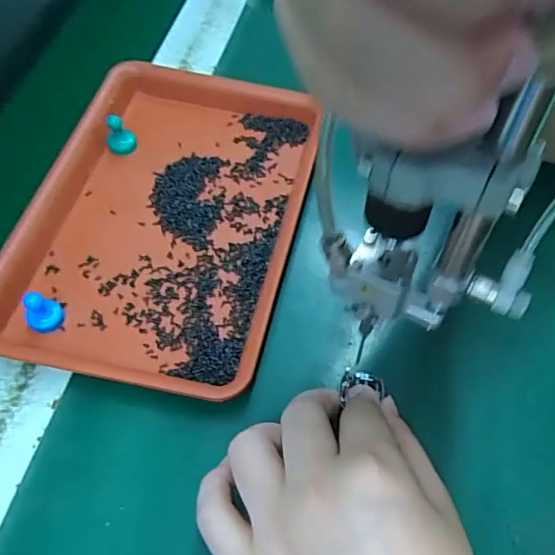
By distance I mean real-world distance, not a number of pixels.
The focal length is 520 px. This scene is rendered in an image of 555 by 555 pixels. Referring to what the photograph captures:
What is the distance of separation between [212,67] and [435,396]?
0.32 meters

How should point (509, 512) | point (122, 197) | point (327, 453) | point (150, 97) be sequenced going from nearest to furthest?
point (327, 453)
point (509, 512)
point (122, 197)
point (150, 97)

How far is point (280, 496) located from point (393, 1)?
16.9cm

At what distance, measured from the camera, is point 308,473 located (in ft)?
0.64

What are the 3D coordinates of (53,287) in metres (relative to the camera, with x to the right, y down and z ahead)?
(-0.131, 0.008, 0.329)

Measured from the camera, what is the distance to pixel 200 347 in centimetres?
30.2

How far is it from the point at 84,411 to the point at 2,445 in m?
0.04

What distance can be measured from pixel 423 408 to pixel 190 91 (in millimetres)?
284

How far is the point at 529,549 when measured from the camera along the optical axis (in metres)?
0.23

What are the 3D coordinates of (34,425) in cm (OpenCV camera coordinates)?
(-12.7, 7.9, 28.4)

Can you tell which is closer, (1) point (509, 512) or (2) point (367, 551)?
(2) point (367, 551)

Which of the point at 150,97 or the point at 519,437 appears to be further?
the point at 150,97

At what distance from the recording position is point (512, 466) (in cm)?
25.4

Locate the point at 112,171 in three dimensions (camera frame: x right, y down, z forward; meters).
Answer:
(-0.110, -0.070, 0.382)

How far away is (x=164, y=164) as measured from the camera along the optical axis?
386 millimetres

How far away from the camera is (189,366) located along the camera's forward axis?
0.30m

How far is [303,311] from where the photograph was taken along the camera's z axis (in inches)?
12.40

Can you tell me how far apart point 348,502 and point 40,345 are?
201mm

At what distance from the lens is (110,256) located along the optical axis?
341mm

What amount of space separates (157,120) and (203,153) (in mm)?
48

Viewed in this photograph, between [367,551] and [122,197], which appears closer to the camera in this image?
[367,551]

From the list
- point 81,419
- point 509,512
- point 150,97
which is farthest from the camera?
point 150,97

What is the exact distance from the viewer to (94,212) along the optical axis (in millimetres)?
363
